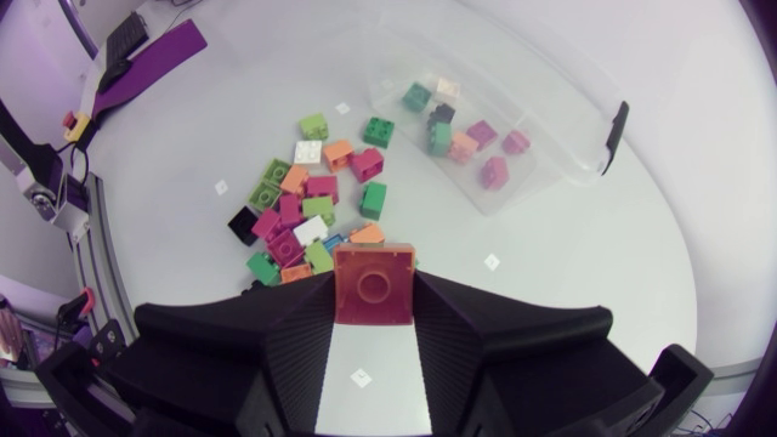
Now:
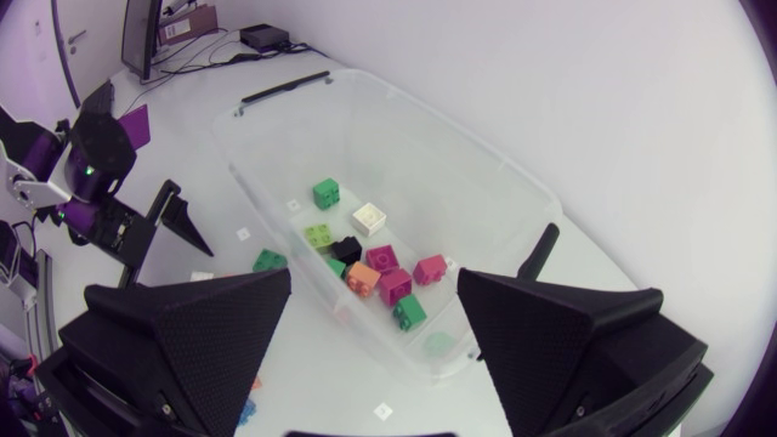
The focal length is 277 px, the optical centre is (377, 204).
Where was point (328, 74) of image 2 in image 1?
out of view
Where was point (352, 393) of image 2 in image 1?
[466, 245]
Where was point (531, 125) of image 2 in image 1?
[583, 39]
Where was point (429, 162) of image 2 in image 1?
[522, 48]
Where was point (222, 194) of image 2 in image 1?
[311, 77]
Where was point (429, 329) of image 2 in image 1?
hidden
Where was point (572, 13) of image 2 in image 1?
out of view
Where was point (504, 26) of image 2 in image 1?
out of view
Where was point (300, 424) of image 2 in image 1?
hidden
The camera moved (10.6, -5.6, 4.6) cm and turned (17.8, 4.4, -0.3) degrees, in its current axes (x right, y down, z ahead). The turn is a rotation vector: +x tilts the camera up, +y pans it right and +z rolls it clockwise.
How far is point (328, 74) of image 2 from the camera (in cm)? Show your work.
Same point in image 1: out of view, so can't triangulate
Estimated depth ≈ 28.2 cm
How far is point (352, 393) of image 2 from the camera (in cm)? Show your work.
Same point in image 1: (466, 245)
Lens distortion: too large to triangulate
Estimated depth ≈ 23.8 cm
